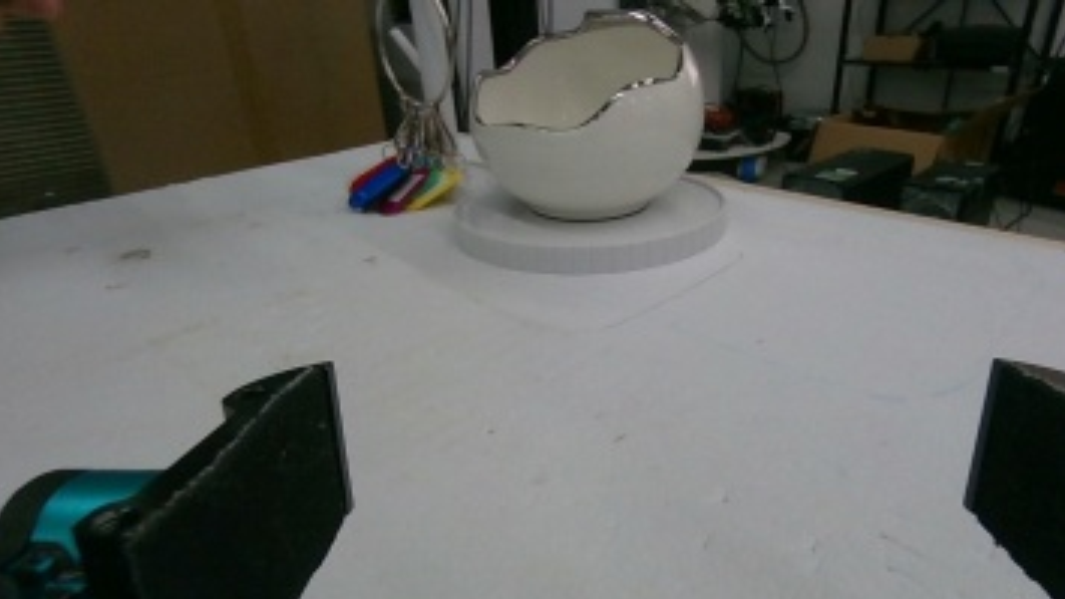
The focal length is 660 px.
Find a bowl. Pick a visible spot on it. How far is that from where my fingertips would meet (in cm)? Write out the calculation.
Where the fingertips would meet: at (637, 398), depth ≈ 11.2 cm
Bowl: at (615, 112), depth ≈ 32.3 cm
Forward = object depth − fingertip depth = 32.3 − 11.2 = 21.1 cm
Right of the fingertips ≈ 0.6 cm
Down from the fingertips ≈ -12.9 cm
Straight-line distance = √(forward² + right² + down²) = √(21.1² + 0.6² + (-12.9)²) = 24.7 cm
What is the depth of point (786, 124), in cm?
333.3
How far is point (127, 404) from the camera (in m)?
0.25
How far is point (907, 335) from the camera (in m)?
0.27
